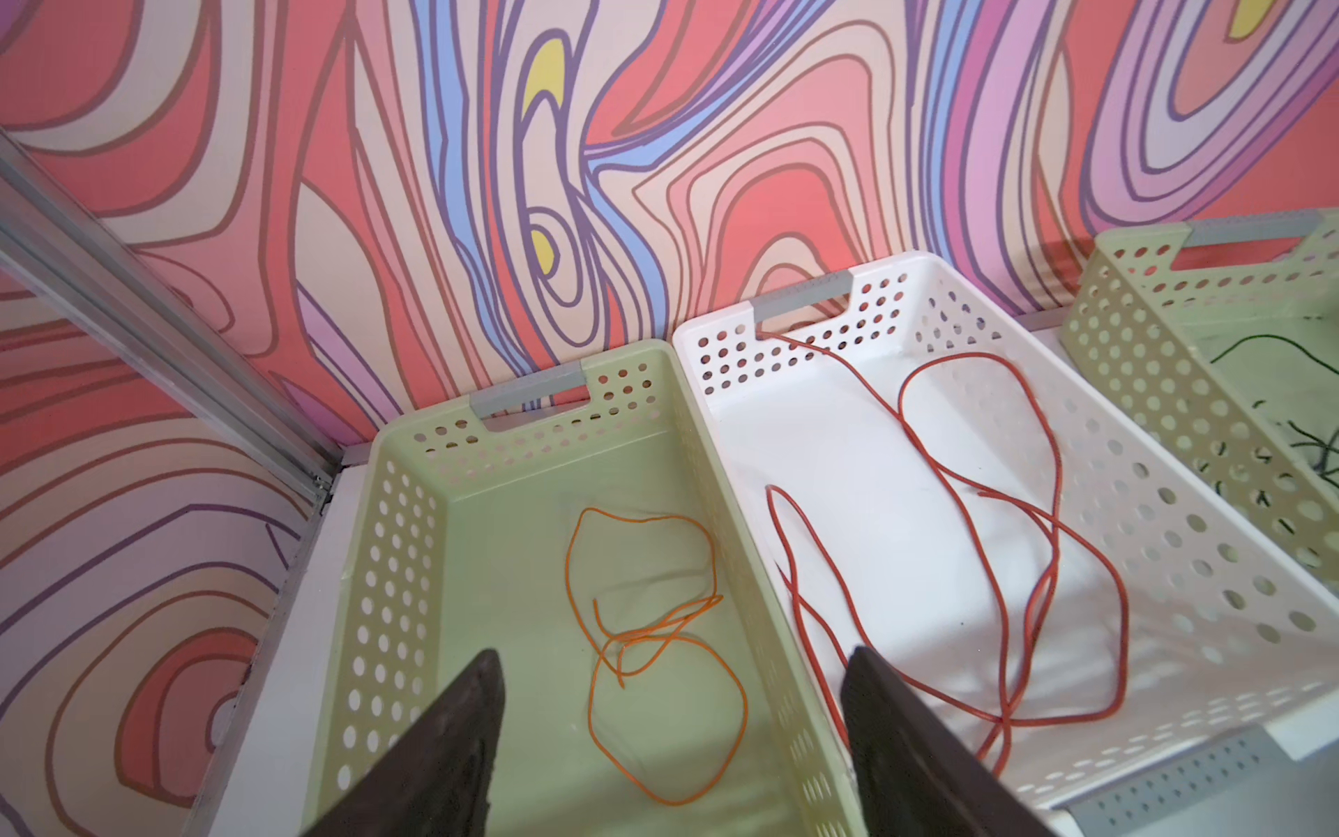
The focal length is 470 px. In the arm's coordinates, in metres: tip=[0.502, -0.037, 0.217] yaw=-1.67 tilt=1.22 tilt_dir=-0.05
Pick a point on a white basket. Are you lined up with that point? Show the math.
White basket: at (867, 507)
Where the gripper would land if it went straight down: (716, 801)
Offset right in the image ~ 0.114 m
Offset up in the image ~ 0.147 m
Image right, in the arm's axes = (cos(yaw), sin(yaw)) = (cos(-1.67), sin(-1.67)) = (-0.099, -0.995)
Image up, in the arm's axes = (-sin(yaw), cos(yaw)) = (0.995, -0.099)
Move = offset right * image right + offset up * image up = 0.114 * (-0.099, -0.995) + 0.147 * (0.995, -0.099) = (0.135, -0.128) m
Goal = tip + move = (0.502, -0.037) + (0.135, -0.128) = (0.637, -0.165) m
Distance to move = sqrt(0.135**2 + (-0.128)**2) = 0.186 m
Lined up (within 0.02 m)? 0.186 >= 0.02, so no
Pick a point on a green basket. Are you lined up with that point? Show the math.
Green basket: at (476, 492)
Where the gripper would land if it went straight down: (716, 801)
Offset right in the image ~ -0.178 m
Offset up in the image ~ 0.184 m
Image right, in the arm's axes = (cos(yaw), sin(yaw)) = (cos(-1.67), sin(-1.67)) = (-0.099, -0.995)
Image up, in the arm's axes = (-sin(yaw), cos(yaw)) = (0.995, -0.099)
Move = offset right * image right + offset up * image up = -0.178 * (-0.099, -0.995) + 0.184 * (0.995, -0.099) = (0.201, 0.159) m
Goal = tip + move = (0.502, -0.037) + (0.201, 0.159) = (0.703, 0.122) m
Distance to move = sqrt(0.201**2 + 0.159**2) = 0.256 m
Lined up (within 0.02 m)? 0.256 >= 0.02, so no
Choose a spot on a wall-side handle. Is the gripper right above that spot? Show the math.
Wall-side handle: at (783, 300)
Where the gripper would land if it went straight down: (716, 801)
Offset right in the image ~ 0.072 m
Offset up in the image ~ 0.264 m
Image right, in the arm's axes = (cos(yaw), sin(yaw)) = (cos(-1.67), sin(-1.67)) = (-0.099, -0.995)
Image up, in the arm's axes = (-sin(yaw), cos(yaw)) = (0.995, -0.099)
Move = offset right * image right + offset up * image up = 0.072 * (-0.099, -0.995) + 0.264 * (0.995, -0.099) = (0.256, -0.098) m
Goal = tip + move = (0.502, -0.037) + (0.256, -0.098) = (0.758, -0.135) m
Distance to move = sqrt(0.256**2 + (-0.098)**2) = 0.274 m
Lined up (within 0.02 m)? 0.274 >= 0.02, so no
